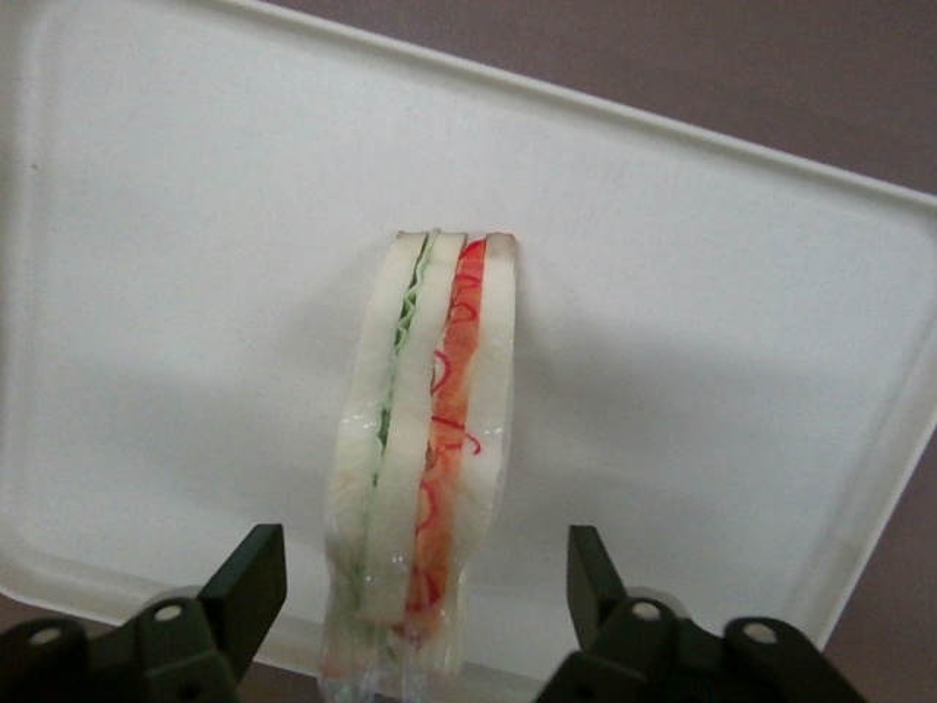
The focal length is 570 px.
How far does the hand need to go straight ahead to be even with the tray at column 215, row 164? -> 7.3 centimetres.
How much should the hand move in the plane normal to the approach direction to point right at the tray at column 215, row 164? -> 8.5 centimetres left; 11.6 centimetres up.
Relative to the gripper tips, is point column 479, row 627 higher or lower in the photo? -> Lower.
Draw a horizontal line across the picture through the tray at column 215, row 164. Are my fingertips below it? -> Yes.
